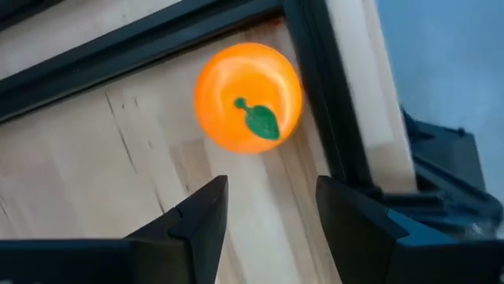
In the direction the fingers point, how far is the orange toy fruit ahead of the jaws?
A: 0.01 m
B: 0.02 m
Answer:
A
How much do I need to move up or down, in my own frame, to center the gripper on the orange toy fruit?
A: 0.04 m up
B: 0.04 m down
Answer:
A
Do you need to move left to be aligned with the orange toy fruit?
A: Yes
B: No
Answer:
A
